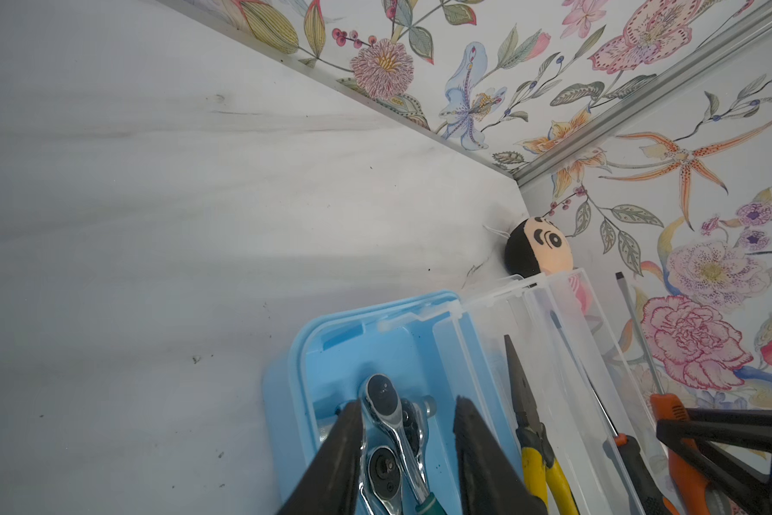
To line the gripper up with the orange-handled screwdriver seen at (706,503) in its own frame, it must move sixteen centimetres down.
In the wrist camera view, aligning the jaws with the yellow-handled pliers takes a move of nine centimetres right and thirteen centimetres down.
In this image, the depth of the yellow-handled pliers is roughly twenty-one centimetres.
The lateral correction needed for the orange-handled screwdriver seen at (706,503) is to the right.
